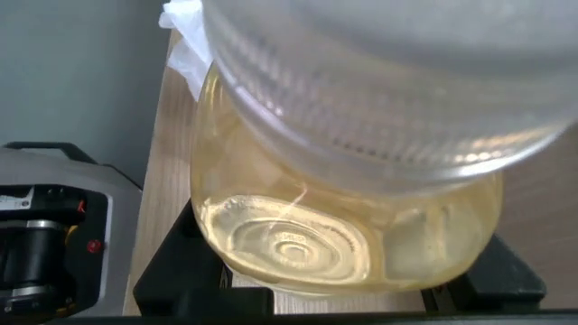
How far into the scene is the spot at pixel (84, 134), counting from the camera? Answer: Roughly 101 cm.
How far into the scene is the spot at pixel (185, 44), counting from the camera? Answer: Roughly 27 cm.
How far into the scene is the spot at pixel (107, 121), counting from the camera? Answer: Roughly 107 cm.
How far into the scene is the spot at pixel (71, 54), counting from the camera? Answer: Roughly 114 cm.
